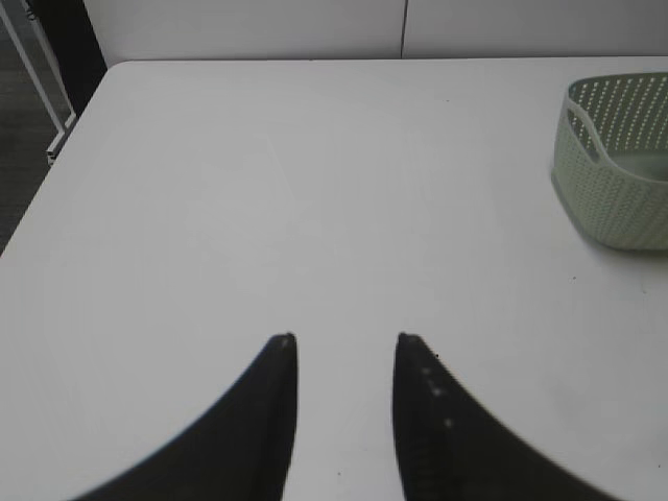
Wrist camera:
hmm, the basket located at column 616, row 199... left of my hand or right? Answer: right
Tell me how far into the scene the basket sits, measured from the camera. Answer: 39.5 cm
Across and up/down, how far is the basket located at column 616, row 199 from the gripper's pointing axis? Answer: right by 21.1 cm, then down by 4.2 cm
